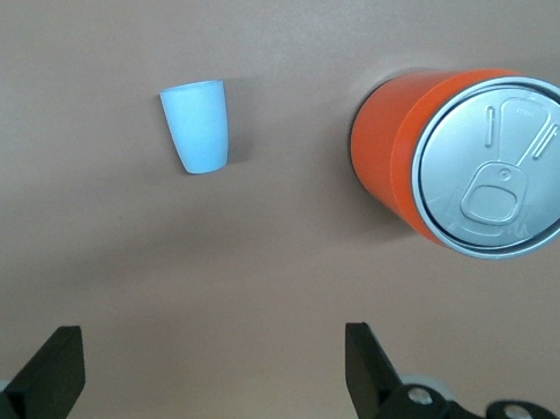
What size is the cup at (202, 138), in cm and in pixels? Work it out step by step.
Physical size: about 11.1 cm
Opposite edges: (190, 83), (209, 171)
Apparent size = sqrt((209 - 190)^2 + (171 - 83)^2) = 90 px
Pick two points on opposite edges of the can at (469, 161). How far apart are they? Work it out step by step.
Physical size: about 16.5 cm
Opposite edges: (442, 245), (501, 69)
Apparent size = sqrt((501 - 442)^2 + (245 - 69)^2) = 186 px
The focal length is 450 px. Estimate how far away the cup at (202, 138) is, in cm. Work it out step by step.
Distance from the camera = focal length * physical size / apparent size = 450 * 11.1 / 90 = 55.5 cm
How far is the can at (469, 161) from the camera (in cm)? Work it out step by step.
Distance from the camera = focal length * physical size / apparent size = 450 * 16.5 / 186 = 39.9 cm
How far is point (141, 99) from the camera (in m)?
0.578
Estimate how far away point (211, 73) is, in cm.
57.1
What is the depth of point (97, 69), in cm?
57.1
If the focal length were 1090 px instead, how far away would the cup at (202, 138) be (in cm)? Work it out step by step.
Distance from the camera = focal length * physical size / apparent size = 1090 * 11.1 / 90 = 134.4 cm
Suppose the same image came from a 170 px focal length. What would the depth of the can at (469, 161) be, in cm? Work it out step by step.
Distance from the camera = focal length * physical size / apparent size = 170 * 16.5 / 186 = 15.1 cm
